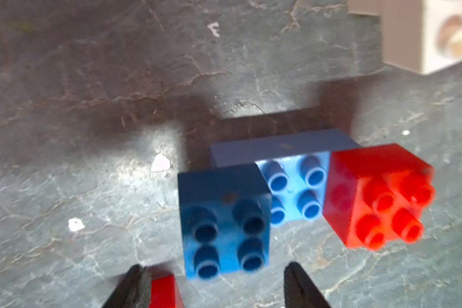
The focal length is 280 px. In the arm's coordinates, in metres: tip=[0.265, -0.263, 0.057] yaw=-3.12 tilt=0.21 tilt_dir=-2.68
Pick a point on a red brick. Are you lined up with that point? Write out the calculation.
Red brick: pixel (376, 195)
Where the gripper would land: (214, 271)
Offset right in the image ≈ 0.058 m
Offset up in the image ≈ 0.022 m
Image right, in the arm's axes = (cos(yaw), sin(yaw)) = (cos(-3.12), sin(-3.12)) = (-1.000, -0.022)
Image up, in the arm's axes = (-sin(yaw), cos(yaw)) = (0.022, -1.000)
Move = offset right · image right + offset up · image up = 0.058 · (-1.000, -0.022) + 0.022 · (0.022, -1.000) = (-0.058, -0.023) m
New position = tip + move = (0.265, -0.263) + (-0.058, -0.023) = (0.207, -0.286) m
Length of the move = √((-0.058)² + (-0.023)²) = 0.062 m
Lined up (within 0.02 m)? 0.062 ≥ 0.02, so no
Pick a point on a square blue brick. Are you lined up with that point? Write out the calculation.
Square blue brick: pixel (225, 221)
Where the gripper would land: (214, 271)
Offset right in the image ≈ 0.003 m
Offset up in the image ≈ 0.018 m
Image right, in the arm's axes = (cos(yaw), sin(yaw)) = (cos(-3.12), sin(-3.12)) = (-1.000, -0.022)
Image up, in the arm's axes = (-sin(yaw), cos(yaw)) = (0.022, -1.000)
Move = offset right · image right + offset up · image up = 0.003 · (-1.000, -0.022) + 0.018 · (0.022, -1.000) = (-0.003, -0.018) m
New position = tip + move = (0.265, -0.263) + (-0.003, -0.018) = (0.262, -0.281) m
Length of the move = √((-0.003)² + (-0.018)²) = 0.018 m
Lined up (within 0.02 m)? 0.018 < 0.02, so yes
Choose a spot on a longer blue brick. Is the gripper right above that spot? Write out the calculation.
Longer blue brick: pixel (293, 191)
Where the gripper would land: (214, 271)
Offset right in the image ≈ 0.038 m
Offset up in the image ≈ 0.011 m
Image right, in the arm's axes = (cos(yaw), sin(yaw)) = (cos(-3.12), sin(-3.12)) = (-1.000, -0.022)
Image up, in the arm's axes = (-sin(yaw), cos(yaw)) = (0.022, -1.000)
Move = offset right · image right + offset up · image up = 0.038 · (-1.000, -0.022) + 0.011 · (0.022, -1.000) = (-0.038, -0.012) m
New position = tip + move = (0.265, -0.263) + (-0.038, -0.012) = (0.227, -0.275) m
Length of the move = √((-0.038)² + (-0.012)²) = 0.040 m
Lined up (within 0.02 m)? 0.040 ≥ 0.02, so no
